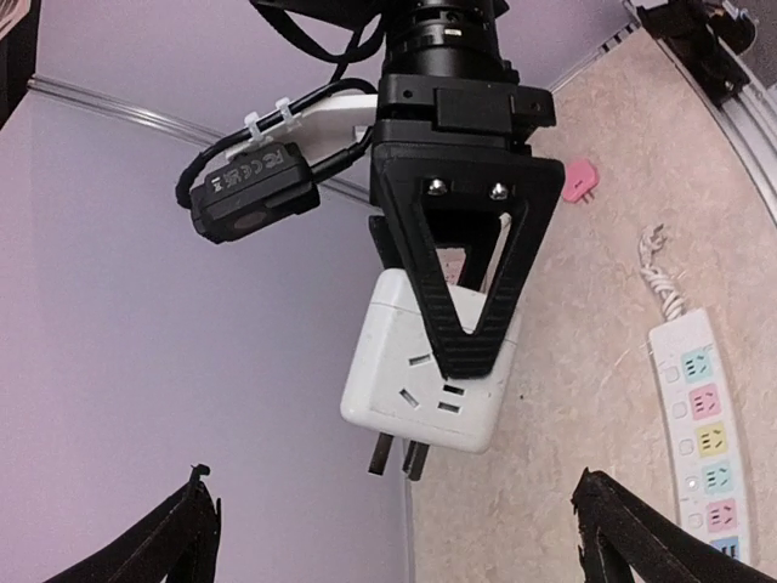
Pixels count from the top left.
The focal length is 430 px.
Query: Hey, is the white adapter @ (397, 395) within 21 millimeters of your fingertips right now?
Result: no
